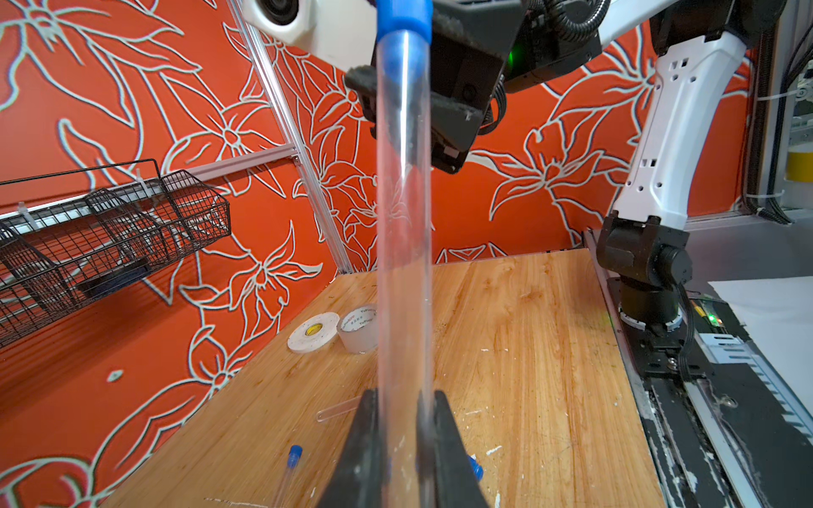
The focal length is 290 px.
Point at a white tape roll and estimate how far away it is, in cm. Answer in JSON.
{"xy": [360, 327], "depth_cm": 56.6}
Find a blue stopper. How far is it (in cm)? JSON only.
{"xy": [294, 454], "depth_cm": 39.0}
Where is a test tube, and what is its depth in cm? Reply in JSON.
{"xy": [402, 457], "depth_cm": 6.4}
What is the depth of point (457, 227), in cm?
79.6
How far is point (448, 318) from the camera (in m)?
0.55
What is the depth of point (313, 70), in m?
0.77
